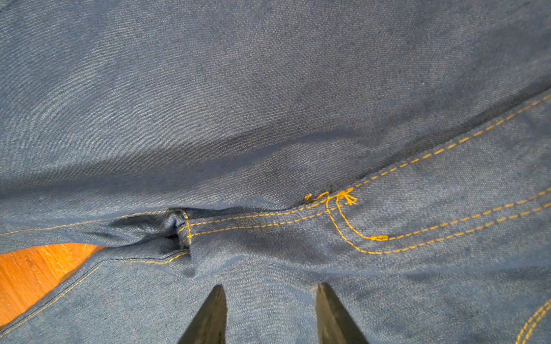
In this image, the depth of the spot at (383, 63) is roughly 13.2 centimeters.
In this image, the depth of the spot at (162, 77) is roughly 15.6 centimeters.
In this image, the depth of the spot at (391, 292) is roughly 15.7 centimeters.
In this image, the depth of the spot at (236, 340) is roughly 19.2 centimeters.
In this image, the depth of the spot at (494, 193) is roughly 11.4 centimeters.
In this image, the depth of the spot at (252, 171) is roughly 13.6 centimeters.
